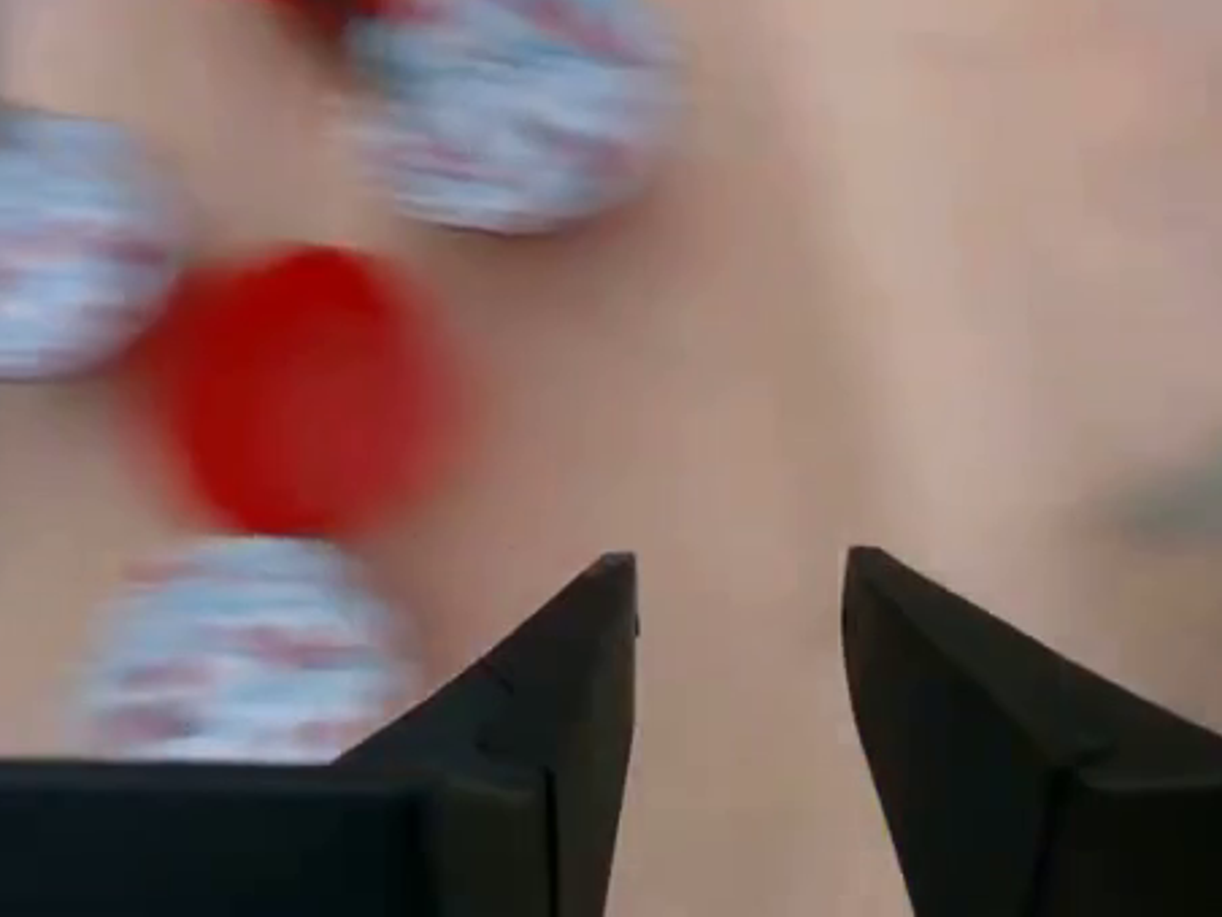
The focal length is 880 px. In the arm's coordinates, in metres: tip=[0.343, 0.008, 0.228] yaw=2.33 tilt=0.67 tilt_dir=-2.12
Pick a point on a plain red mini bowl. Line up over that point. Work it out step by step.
Plain red mini bowl: pixel (298, 374)
Where the gripper would land: (801, 657)
Error right in the picture: about -0.210 m
Error up in the picture: about 0.120 m
Picture right, in the arm's axes = (cos(yaw), sin(yaw)) = (cos(2.33), sin(2.33)) = (-0.688, 0.725)
Picture up, in the arm's axes = (-sin(yaw), cos(yaw)) = (-0.725, -0.688)
Move = error right * picture right + error up * picture up = -0.210 * (-0.688, 0.725) + 0.120 * (-0.725, -0.688) = (0.057, -0.235) m
Target = tip + move = (0.343, 0.008) + (0.057, -0.235) = (0.400, -0.227) m
Distance to move = sqrt(0.057^2 + (-0.235)^2) = 0.242 m
Lined up to begin with (within 0.02 m)? 0.242 >= 0.02, so no
